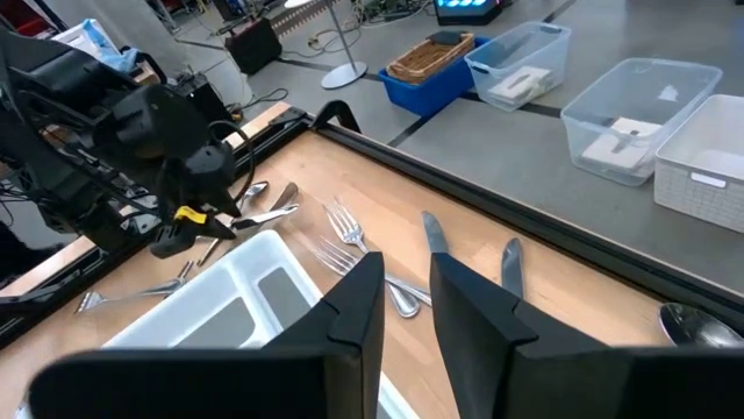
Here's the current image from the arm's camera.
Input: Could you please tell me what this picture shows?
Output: A black gripper is held over a wooden table with scattered forks, knives and spoons and a white divided tray, with another robot arm at the left and several containers on the floor beyond.
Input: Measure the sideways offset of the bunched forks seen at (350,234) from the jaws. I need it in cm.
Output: 3.6 centimetres left.
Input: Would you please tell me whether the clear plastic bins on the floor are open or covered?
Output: The clear plastic bins are open at the top.
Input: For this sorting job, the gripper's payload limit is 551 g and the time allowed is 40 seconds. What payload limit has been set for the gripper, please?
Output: 551 g
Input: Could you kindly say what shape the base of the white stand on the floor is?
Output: Round and flat
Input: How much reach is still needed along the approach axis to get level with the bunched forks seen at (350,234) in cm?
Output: Approx. 32.5 centimetres.
